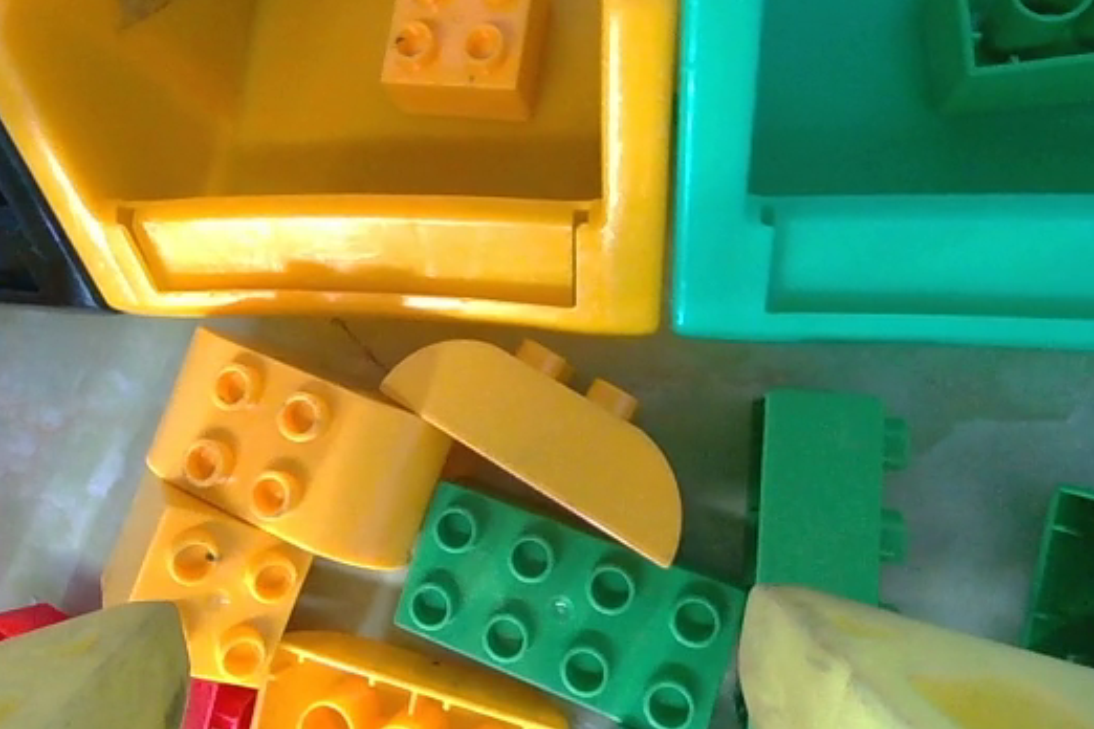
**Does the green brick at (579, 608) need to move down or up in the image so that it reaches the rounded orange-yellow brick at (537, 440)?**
Up

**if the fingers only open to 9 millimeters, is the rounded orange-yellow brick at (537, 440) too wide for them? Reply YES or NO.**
YES

